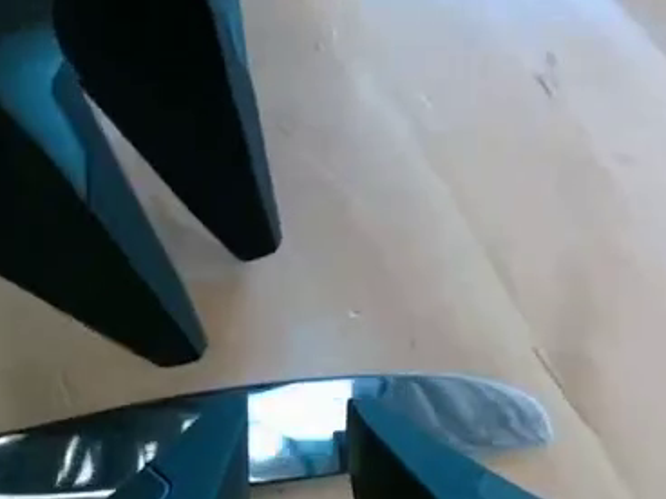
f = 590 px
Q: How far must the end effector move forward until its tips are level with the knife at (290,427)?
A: 0.8 cm more.
